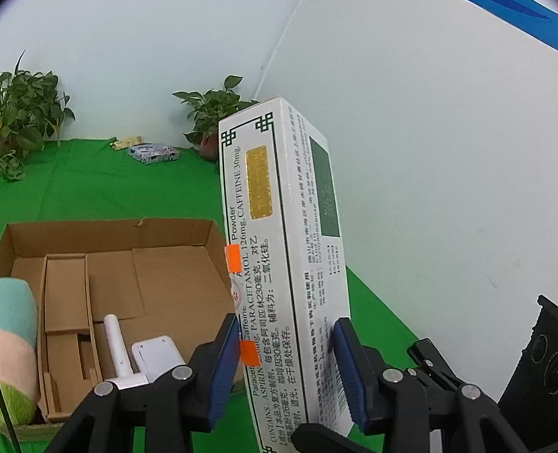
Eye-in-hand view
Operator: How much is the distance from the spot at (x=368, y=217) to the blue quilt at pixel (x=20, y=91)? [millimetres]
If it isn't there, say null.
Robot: null
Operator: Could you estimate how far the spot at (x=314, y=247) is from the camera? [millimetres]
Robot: 110 mm or so.
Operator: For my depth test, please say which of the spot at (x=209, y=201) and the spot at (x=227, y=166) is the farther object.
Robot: The spot at (x=209, y=201) is further away.
